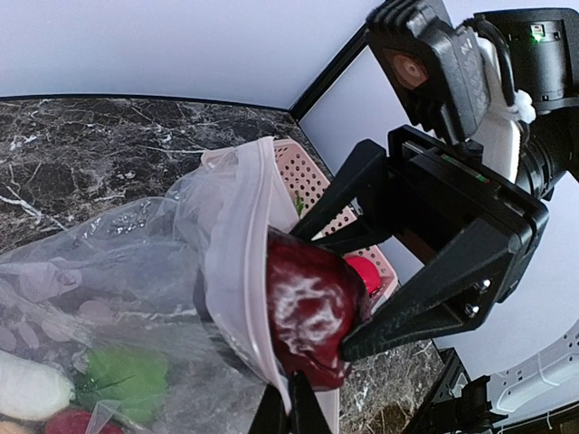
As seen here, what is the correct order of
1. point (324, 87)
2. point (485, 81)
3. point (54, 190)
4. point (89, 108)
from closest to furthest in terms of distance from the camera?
1. point (485, 81)
2. point (54, 190)
3. point (89, 108)
4. point (324, 87)

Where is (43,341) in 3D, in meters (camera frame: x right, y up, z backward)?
(-0.202, -0.105, -0.195)

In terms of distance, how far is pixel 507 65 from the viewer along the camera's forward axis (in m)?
0.082

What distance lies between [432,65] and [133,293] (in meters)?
0.278

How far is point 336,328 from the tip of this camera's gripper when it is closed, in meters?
0.029

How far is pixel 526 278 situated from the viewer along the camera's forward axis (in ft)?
1.628

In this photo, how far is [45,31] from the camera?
0.967 ft

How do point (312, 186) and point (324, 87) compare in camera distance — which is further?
point (324, 87)

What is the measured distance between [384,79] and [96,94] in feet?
2.008

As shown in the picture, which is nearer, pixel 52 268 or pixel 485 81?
pixel 485 81

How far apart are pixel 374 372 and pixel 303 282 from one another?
16.67 inches

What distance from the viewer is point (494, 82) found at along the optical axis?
3.41 inches

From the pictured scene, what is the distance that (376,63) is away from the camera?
657 mm

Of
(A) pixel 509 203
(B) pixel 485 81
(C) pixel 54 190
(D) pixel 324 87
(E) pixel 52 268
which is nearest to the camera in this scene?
(B) pixel 485 81

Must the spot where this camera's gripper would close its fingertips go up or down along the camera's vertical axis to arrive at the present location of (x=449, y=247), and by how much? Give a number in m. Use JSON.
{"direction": "up", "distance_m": 0.043}

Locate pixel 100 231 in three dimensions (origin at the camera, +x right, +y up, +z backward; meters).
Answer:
(-0.195, -0.014, -0.296)

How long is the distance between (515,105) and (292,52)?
62.0 cm

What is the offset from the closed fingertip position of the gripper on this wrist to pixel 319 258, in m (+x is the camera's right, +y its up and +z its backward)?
(0.013, 0.038, -0.030)

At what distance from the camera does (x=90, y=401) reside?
0.603ft

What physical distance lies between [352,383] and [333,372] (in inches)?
14.10

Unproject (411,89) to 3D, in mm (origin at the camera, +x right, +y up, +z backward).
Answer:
(46, 46, -98)

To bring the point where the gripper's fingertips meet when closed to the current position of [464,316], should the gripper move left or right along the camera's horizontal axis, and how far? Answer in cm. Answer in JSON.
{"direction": "right", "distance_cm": 8.4}

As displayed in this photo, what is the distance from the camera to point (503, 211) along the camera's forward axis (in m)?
0.103

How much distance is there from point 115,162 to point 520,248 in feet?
1.455

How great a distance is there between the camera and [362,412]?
0.385m

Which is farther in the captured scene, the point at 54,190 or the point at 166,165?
the point at 166,165

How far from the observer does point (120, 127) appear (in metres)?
0.421
